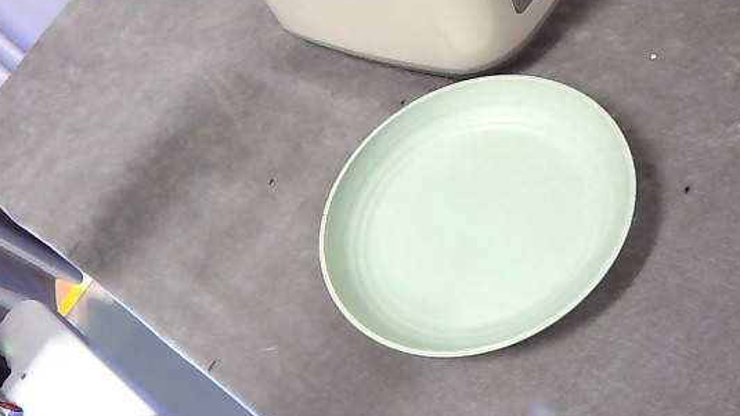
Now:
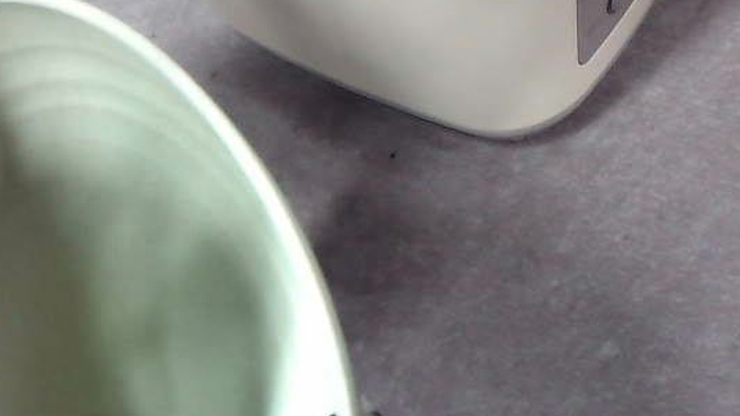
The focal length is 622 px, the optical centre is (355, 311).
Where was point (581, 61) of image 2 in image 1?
[518, 10]
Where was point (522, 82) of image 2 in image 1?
[478, 26]
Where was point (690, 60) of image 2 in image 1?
[607, 10]
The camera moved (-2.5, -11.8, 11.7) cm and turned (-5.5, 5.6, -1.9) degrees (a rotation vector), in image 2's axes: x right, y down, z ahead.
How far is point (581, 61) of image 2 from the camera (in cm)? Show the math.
Match in image 1: (518, 10)
Lens distortion: small
With the camera's turn undone = (518, 10) rotated by (5.5, -5.6, 1.9) degrees = (472, -55)
Shift in y = -55 - 61 = -116 px
Pixels from centre = -55 - 311 = -366 px
Depth = (focal length * move down - pixels from centre * move ahead) / shift = (622 * (-11.8) - (-366) * 11.7) / (-116) = (-7339.6 - (-4282.2)) / (-116) = -3057.4 / (-116) = 26.4 cm
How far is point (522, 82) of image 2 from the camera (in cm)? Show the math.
Match in image 1: (478, 26)
Lens distortion: small
With the camera's turn undone = (478, 26) rotated by (5.5, -5.6, 1.9) degrees = (431, -41)
Shift in y = -41 - 82 = -123 px
Pixels from centre = -41 - 311 = -352 px
Depth = (focal length * move down - pixels from centre * move ahead) / shift = (622 * (-11.8) - (-352) * 11.7) / (-123) = (-7339.6 - (-4118.4)) / (-123) = -3221.2 / (-123) = 26.2 cm
